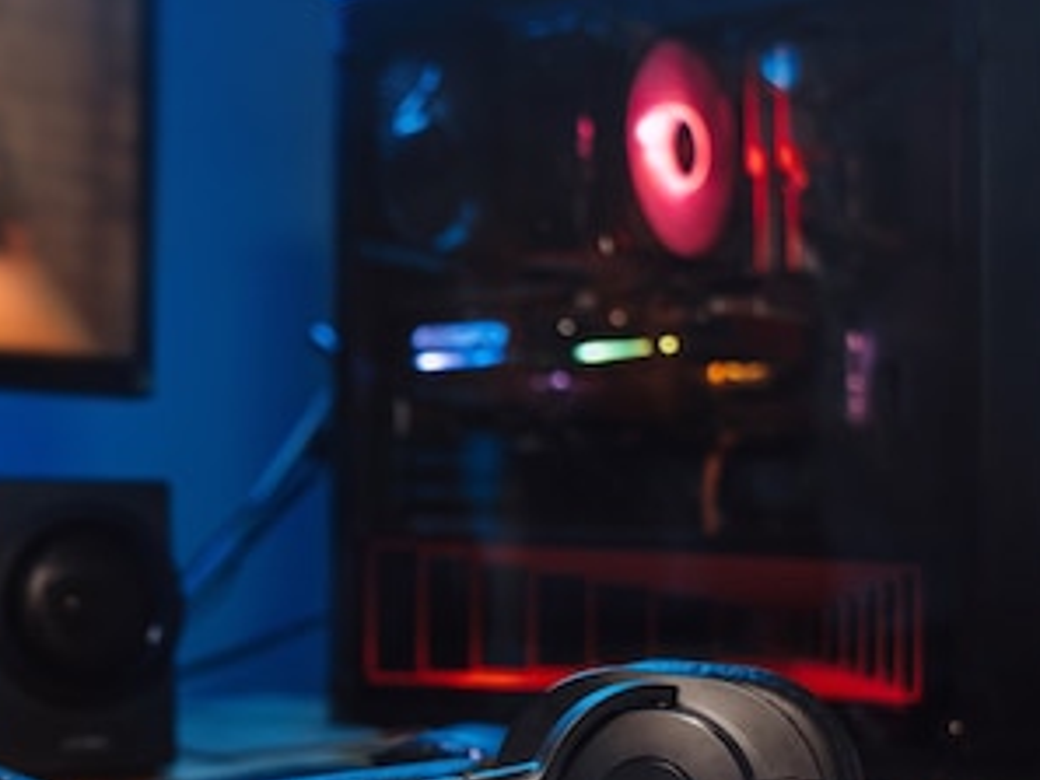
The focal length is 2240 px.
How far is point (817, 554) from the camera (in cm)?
104.9
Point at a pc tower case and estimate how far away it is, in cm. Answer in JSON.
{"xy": [786, 313], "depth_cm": 106.2}
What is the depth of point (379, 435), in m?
1.199
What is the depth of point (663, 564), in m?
1.100
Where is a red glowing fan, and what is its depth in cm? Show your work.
Position in the image: (681, 148)
Edge pixels: (670, 43), (691, 253)
Size in the image = sqrt((691 - 670)^2 + (253 - 43)^2) = 211 px
Real size: about 9.8 cm
Distance from the camera = focal length * real size / size in the image = 2240 * 9.8 / 211 = 104.0 cm
